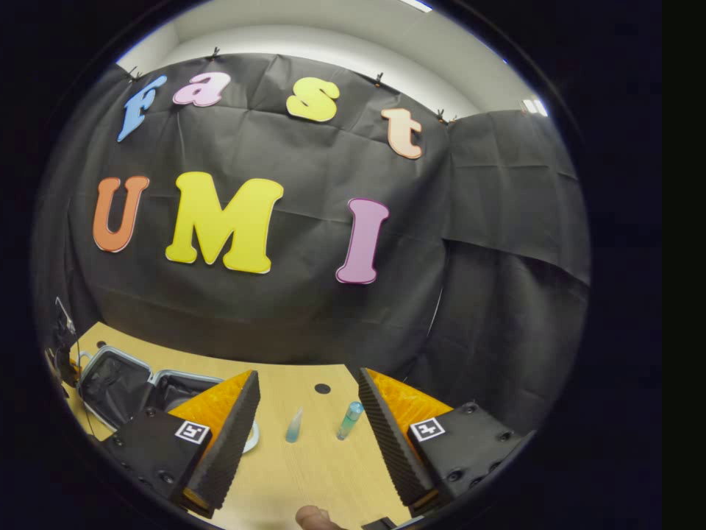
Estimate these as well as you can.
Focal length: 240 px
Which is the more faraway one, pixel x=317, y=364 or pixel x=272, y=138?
Pixel x=317, y=364 is farther.
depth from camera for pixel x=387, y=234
Around 0.93 metres.
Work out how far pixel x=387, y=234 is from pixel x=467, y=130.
It's about 0.84 metres.
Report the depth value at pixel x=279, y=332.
Roughly 0.81 metres from the viewpoint.
